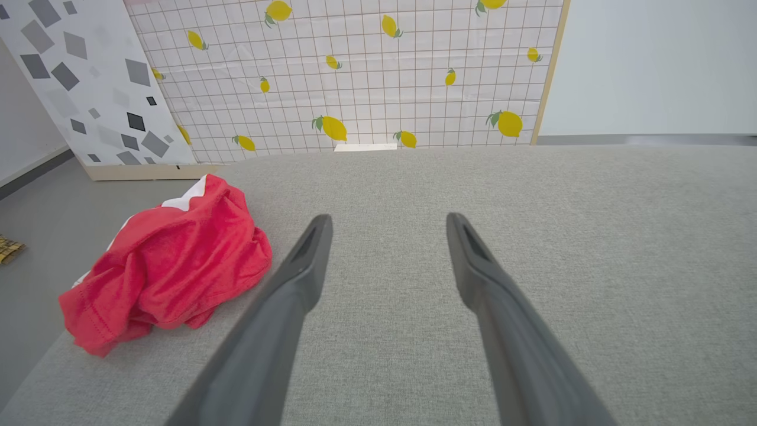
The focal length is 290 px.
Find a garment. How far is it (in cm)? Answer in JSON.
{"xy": [169, 267], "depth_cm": 22.8}
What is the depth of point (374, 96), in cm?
91.4
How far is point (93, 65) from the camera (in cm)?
91.1
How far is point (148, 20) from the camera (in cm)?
82.3
